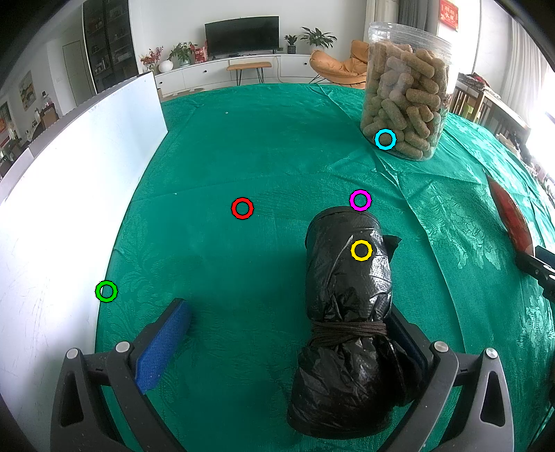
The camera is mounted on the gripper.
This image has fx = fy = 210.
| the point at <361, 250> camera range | 89mm |
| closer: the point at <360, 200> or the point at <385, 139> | the point at <360, 200> |
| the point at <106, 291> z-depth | 116mm |
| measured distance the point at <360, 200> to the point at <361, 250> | 92mm |
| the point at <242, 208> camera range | 162mm |
